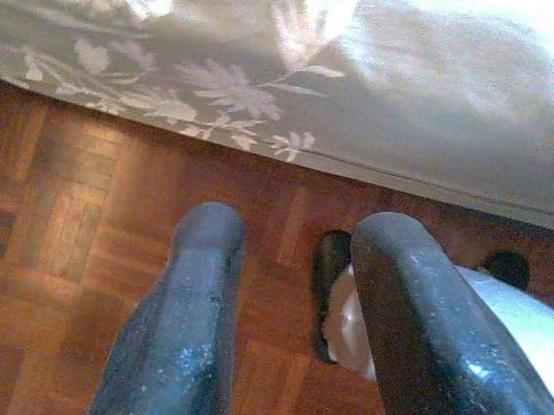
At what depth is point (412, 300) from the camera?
6.9 centimetres

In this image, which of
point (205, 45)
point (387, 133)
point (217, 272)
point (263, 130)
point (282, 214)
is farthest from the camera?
point (282, 214)

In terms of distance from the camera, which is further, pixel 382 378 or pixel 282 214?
pixel 282 214

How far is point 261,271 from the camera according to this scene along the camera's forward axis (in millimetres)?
657

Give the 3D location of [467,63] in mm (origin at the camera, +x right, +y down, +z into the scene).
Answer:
(102, -78, 227)

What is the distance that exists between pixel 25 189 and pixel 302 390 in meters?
0.544

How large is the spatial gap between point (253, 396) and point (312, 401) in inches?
3.70

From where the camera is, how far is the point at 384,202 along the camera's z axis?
64.9 centimetres

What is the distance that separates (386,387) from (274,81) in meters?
0.217

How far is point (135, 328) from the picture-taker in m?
0.062

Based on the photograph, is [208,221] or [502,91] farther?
[502,91]

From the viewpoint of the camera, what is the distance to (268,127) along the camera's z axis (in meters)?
0.349

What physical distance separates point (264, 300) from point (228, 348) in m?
0.607

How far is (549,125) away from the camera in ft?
0.795

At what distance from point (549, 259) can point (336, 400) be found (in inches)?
15.62

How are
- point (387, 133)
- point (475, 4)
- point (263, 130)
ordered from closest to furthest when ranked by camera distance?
point (475, 4) → point (387, 133) → point (263, 130)

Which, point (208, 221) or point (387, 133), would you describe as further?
point (387, 133)

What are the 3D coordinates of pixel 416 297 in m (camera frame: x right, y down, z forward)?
(0.022, 0.015, 0.068)

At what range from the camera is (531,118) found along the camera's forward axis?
0.242 metres

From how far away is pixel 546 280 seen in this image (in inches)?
25.74

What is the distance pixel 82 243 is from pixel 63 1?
1.613 feet

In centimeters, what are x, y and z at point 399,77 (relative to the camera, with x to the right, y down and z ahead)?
(6.8, -7.3, 23.7)

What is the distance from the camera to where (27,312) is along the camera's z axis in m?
0.667
